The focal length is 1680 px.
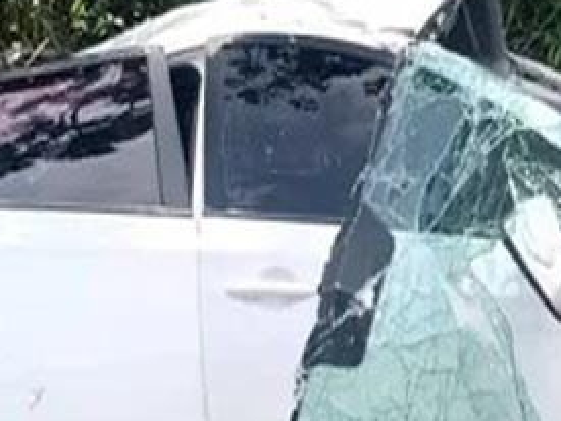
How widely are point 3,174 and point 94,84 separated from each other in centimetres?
33

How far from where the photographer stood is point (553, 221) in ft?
12.7

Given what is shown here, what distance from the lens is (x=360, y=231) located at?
3974 mm

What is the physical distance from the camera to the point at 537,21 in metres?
6.70

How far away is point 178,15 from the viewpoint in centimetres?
494

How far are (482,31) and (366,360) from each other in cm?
122

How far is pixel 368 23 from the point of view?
4319mm

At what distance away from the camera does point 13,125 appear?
178 inches

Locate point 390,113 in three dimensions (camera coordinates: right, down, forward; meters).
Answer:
(0.27, -0.24, 4.09)

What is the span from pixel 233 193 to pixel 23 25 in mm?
2844

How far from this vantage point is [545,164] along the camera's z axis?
13.0 feet

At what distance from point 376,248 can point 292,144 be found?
0.41 metres

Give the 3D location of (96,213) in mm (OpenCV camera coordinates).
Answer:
(-457, 8, 4248)

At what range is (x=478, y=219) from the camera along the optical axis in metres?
3.93

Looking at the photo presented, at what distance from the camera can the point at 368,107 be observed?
4182 millimetres

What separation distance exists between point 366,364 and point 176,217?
2.04 feet

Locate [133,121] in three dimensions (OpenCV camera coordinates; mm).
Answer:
(-376, -228, 4364)
